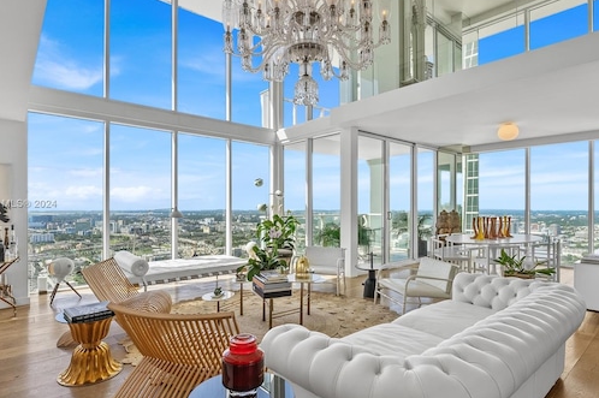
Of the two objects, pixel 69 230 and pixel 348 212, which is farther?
pixel 348 212

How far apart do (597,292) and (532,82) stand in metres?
2.47

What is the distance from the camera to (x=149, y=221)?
6.23 m

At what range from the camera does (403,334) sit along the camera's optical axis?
248 cm

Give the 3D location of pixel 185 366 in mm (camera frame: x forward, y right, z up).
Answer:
(1970, -640, -941)

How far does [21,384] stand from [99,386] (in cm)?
60

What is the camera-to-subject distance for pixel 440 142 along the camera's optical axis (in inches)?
330

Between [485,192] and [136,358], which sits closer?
[136,358]

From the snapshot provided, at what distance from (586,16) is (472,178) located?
488 cm

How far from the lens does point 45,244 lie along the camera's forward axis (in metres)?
5.26

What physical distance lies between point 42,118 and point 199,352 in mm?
5190

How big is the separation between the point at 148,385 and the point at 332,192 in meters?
5.65

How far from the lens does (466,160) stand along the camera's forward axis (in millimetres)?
9151

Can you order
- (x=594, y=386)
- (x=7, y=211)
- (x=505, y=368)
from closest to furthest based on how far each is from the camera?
(x=505, y=368) < (x=594, y=386) < (x=7, y=211)

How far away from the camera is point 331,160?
7.51 metres

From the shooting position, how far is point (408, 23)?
6.34 meters

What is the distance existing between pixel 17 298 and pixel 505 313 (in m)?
5.64

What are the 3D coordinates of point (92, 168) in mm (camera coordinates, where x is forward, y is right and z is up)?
(5673, -3360, 482)

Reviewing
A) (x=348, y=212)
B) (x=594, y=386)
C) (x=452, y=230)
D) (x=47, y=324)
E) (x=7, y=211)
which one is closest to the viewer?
(x=594, y=386)

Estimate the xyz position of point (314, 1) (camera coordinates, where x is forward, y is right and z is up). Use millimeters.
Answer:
(3511, 143, 1915)

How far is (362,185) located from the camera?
7.04 metres

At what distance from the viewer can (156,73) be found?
6587 mm

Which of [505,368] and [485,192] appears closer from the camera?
[505,368]
